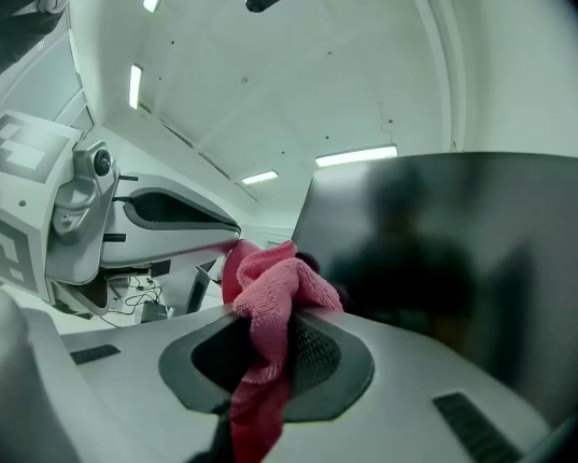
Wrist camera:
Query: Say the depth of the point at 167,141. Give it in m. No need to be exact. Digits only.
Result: 3.18
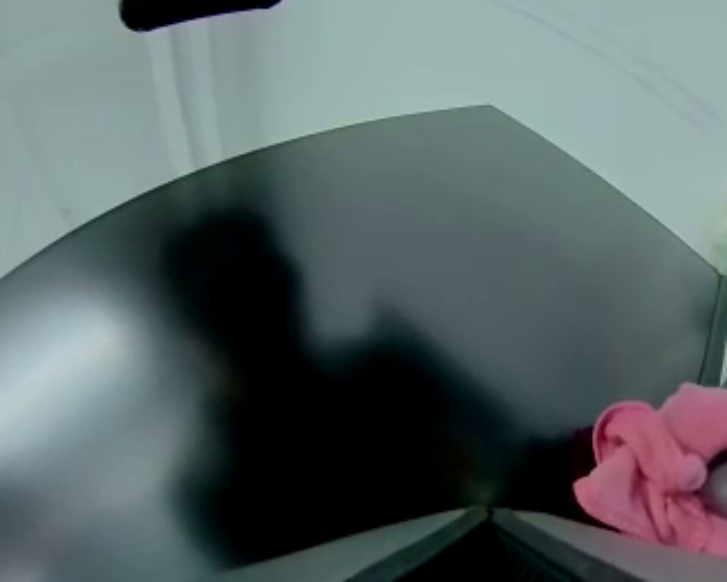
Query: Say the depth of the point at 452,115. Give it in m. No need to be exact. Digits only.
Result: 0.33
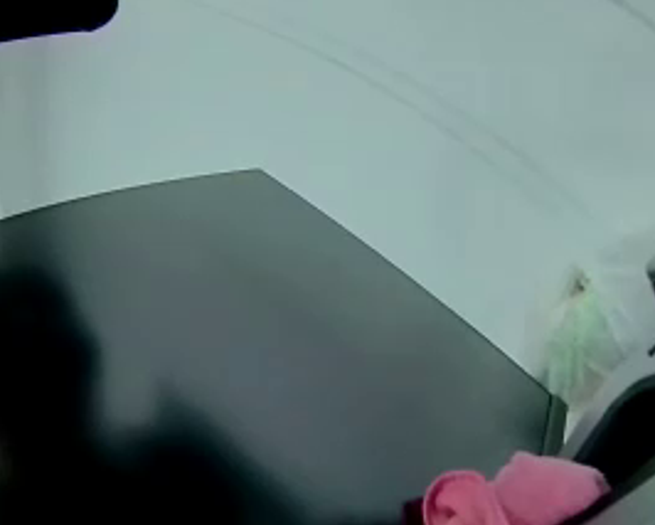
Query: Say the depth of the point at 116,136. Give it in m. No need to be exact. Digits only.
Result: 1.21
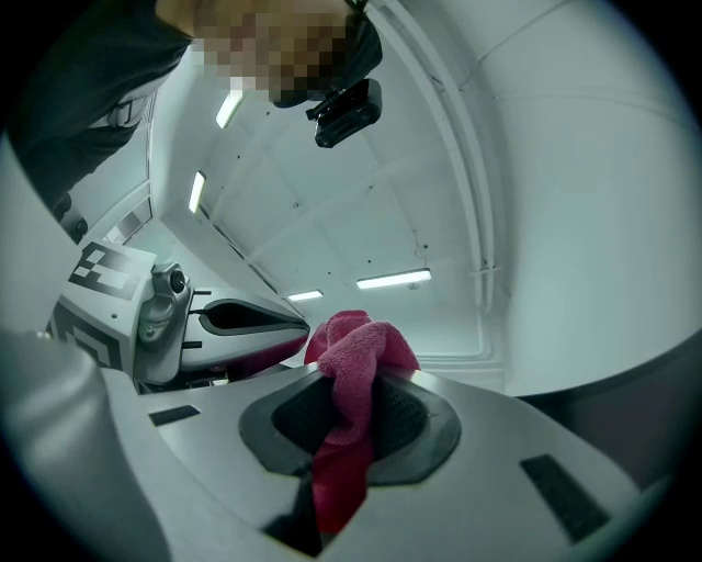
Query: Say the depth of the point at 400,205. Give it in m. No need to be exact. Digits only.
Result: 2.06
